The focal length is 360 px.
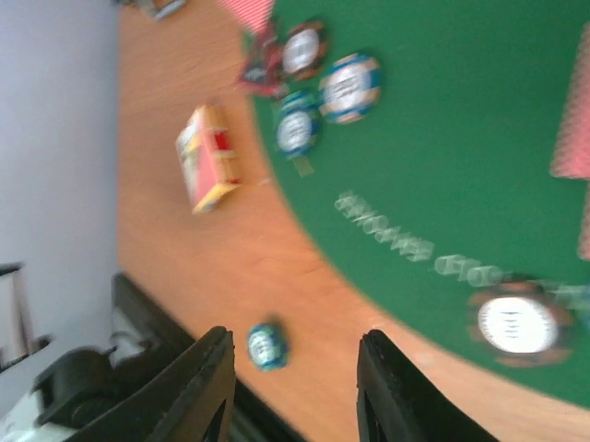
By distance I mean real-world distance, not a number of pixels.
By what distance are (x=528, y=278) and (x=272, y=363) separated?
20.7 centimetres

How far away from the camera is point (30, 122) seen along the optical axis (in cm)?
60.5

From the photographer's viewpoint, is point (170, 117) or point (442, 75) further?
point (170, 117)

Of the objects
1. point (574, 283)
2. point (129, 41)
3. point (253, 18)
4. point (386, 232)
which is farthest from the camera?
point (129, 41)

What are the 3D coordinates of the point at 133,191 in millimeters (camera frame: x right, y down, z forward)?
(-272, -49, 603)

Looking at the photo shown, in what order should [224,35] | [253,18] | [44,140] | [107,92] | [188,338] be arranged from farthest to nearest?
[107,92], [44,140], [188,338], [224,35], [253,18]

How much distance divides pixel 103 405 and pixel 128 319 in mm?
270

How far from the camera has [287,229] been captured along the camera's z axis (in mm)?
302

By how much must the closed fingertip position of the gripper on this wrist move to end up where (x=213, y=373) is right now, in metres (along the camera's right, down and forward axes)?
(-0.018, -0.003, -0.022)

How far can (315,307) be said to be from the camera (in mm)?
282

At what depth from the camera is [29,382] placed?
2.209 feet

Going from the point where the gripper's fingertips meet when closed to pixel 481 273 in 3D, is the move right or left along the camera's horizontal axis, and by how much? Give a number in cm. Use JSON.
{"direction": "right", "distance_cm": 9.4}

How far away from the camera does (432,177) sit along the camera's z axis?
20.0 cm

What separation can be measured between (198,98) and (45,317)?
547 millimetres

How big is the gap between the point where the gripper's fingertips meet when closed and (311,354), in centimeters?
20.7

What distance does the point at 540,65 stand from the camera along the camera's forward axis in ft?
0.520

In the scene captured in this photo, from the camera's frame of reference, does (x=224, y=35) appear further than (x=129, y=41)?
No

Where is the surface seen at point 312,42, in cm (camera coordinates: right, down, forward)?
(1.2, -12.4, 25.0)

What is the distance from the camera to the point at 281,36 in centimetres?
28.9

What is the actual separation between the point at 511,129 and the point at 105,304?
0.781 metres

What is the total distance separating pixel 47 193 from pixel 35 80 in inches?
7.54

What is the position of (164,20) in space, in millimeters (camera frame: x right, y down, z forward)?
(-172, -262, 469)

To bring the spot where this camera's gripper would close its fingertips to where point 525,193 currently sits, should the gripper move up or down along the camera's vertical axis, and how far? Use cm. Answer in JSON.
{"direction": "up", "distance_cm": 4.6}

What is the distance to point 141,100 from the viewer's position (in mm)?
552

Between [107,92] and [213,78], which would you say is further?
[107,92]

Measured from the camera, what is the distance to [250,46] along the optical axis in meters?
0.325

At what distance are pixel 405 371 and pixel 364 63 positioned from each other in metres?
0.197
